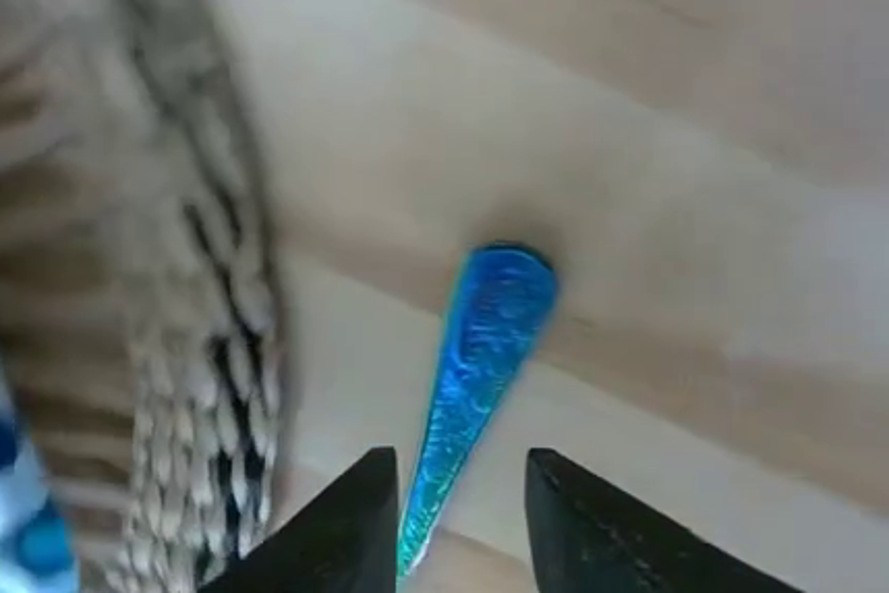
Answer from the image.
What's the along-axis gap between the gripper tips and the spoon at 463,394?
1.7 cm

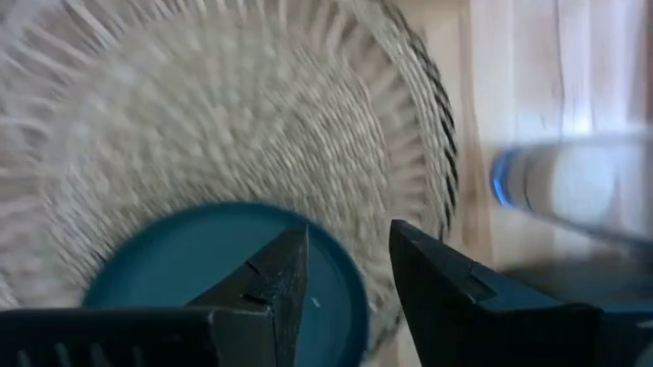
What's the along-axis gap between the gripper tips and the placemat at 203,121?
13.8 cm

